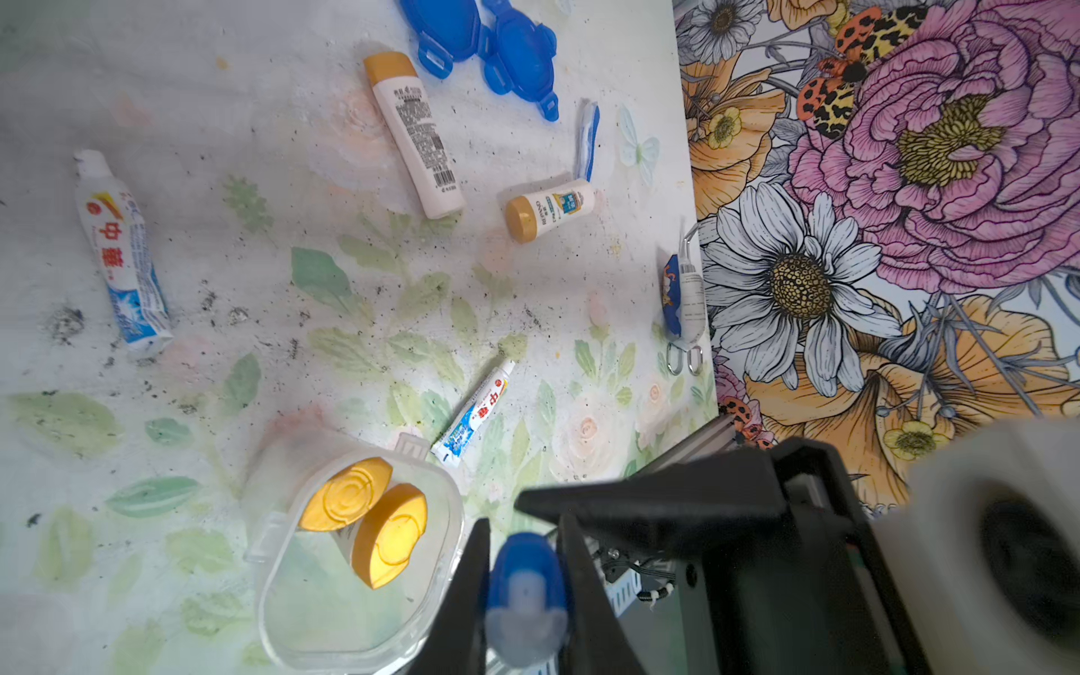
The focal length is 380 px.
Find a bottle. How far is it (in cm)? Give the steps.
Position in the image: (391, 73)
Edge pixels: (395, 141), (434, 125)
Apparent size = sqrt((434 - 395)**2 + (141 - 125)**2) = 42 px
True size ~ 3.4 cm
Depth = focal length * true size / apparent size = 380 * 3.4 / 42 = 30.8 cm
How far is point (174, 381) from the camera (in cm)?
21.7
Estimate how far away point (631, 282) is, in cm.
52.7
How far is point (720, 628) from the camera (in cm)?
12.4
